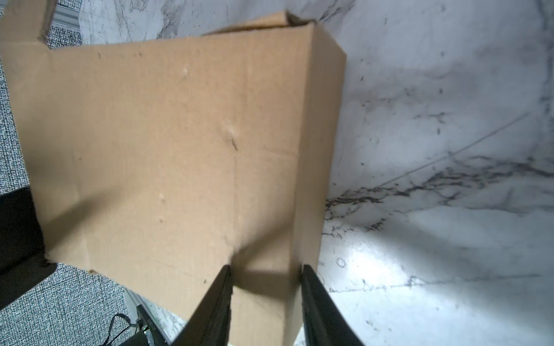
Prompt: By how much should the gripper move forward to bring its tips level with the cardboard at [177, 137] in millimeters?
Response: 27 millimetres.

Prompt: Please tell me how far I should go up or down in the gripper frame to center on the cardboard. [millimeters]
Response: Up 58 millimetres.

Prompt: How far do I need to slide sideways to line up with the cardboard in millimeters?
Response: Left 45 millimetres.

